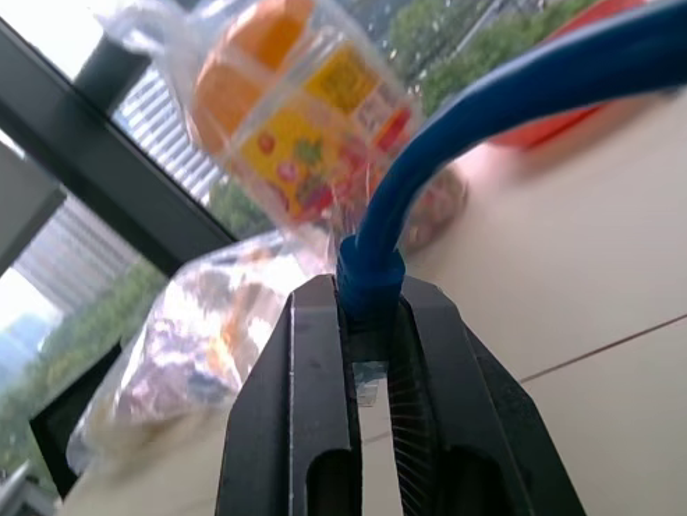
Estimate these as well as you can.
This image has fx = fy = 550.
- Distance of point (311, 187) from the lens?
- 39.3 cm
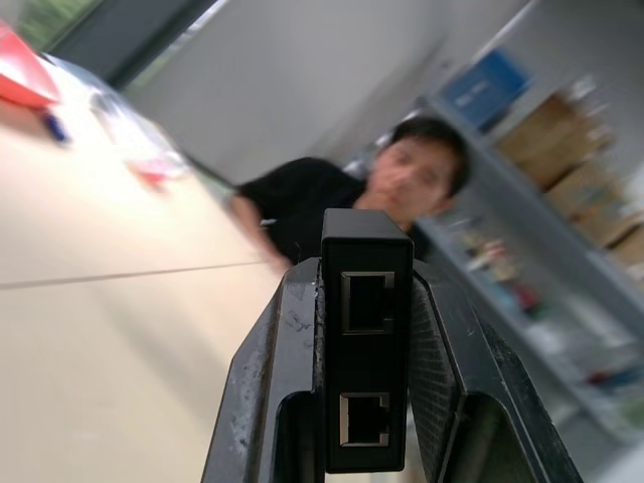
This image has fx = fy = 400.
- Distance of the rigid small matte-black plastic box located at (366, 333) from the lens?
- 8.4 cm
